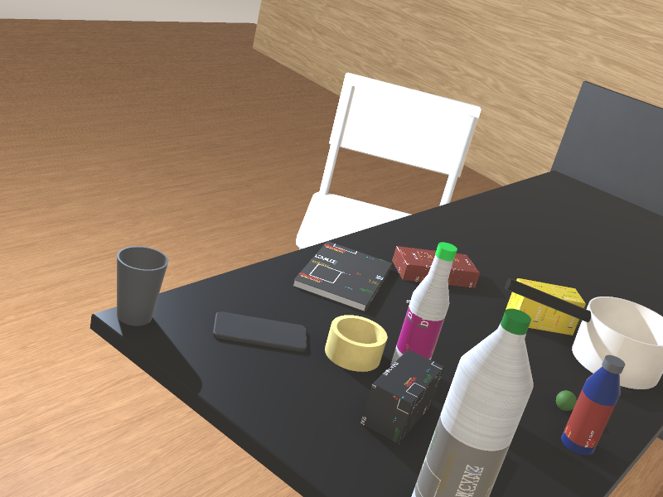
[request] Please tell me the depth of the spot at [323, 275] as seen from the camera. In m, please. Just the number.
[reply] 1.54
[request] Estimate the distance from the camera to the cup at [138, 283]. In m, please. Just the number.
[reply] 1.22
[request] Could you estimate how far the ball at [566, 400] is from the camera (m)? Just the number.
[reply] 1.31
